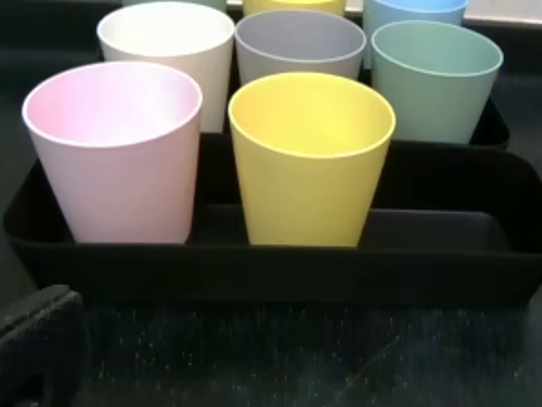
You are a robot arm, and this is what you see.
Question: For a two-finger grasp, how wide is the yellow cup at column 314, row 121?
Answer: Roughly 0.064 meters

Question: For a two-finger grasp, how wide is the pink cup at column 112, row 114?
Answer: Roughly 0.064 meters

Question: If I'm looking through this camera, how far away is the white cup at column 172, row 33?
Answer: Roughly 0.353 meters

